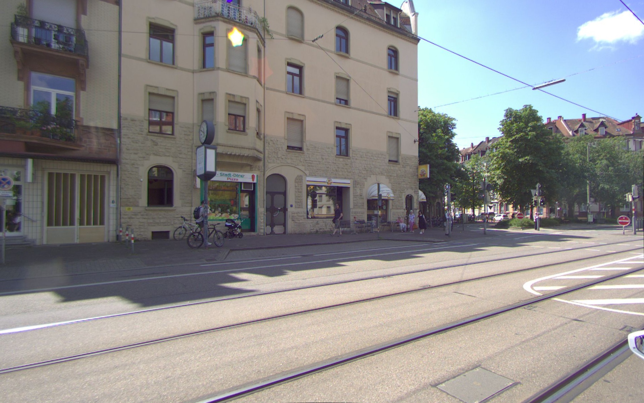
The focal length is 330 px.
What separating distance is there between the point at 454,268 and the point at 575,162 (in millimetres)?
40461

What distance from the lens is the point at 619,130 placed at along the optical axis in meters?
63.6

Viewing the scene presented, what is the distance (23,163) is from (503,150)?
39.3 meters

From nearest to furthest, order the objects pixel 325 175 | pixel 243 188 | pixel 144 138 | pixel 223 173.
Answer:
1. pixel 144 138
2. pixel 223 173
3. pixel 243 188
4. pixel 325 175

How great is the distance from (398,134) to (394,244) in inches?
495

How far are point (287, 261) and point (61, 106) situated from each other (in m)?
17.4

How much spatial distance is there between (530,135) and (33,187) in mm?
41502

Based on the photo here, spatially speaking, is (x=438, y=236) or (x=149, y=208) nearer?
(x=149, y=208)

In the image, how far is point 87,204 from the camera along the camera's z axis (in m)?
15.1

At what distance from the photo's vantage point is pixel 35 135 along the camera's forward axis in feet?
43.3

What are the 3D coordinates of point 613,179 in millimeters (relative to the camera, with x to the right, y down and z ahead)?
(43523, -3593, 49769)

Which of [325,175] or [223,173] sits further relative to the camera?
[325,175]

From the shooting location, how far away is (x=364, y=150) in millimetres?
24233

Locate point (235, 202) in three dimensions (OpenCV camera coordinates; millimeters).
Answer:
(-5101, -104, 19070)

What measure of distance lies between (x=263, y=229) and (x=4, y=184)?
11491 millimetres

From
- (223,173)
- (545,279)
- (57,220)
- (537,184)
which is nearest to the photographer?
(545,279)

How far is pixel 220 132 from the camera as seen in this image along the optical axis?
17155mm

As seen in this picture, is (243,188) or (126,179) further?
(243,188)

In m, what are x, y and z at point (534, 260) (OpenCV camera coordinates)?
(6.16, 1.59, 9.68)

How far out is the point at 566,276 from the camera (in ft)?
23.7

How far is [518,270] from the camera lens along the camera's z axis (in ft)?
26.2

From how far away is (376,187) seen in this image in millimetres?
19739

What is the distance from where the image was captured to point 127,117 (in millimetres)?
15785
